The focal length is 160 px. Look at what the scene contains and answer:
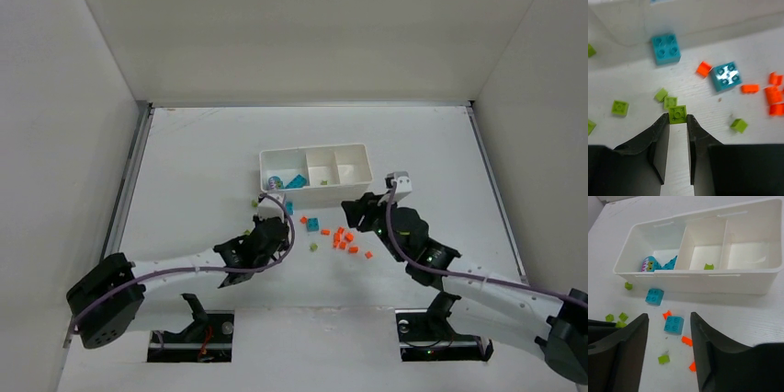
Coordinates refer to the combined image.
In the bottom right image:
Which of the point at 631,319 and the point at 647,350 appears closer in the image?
the point at 647,350

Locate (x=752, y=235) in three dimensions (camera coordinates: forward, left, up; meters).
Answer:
(0.335, -0.134, 0.119)

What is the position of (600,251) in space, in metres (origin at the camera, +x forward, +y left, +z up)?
(0.566, 0.312, 0.156)

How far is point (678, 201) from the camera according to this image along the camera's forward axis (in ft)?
1.694

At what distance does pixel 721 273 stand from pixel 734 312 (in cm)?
9.6

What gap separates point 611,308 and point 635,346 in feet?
1.188

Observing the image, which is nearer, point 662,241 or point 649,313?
point 649,313

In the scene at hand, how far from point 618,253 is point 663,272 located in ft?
1.022

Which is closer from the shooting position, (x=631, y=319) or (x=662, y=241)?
(x=631, y=319)

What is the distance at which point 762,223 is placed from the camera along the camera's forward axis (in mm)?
306

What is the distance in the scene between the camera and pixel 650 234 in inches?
15.70

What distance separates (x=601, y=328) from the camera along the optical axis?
0.828ft

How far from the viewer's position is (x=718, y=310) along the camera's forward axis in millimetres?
316

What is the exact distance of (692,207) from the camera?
479 millimetres

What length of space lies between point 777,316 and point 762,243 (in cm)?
15.4

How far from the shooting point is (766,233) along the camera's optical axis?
32.1 centimetres

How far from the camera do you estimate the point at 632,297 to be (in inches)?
16.14
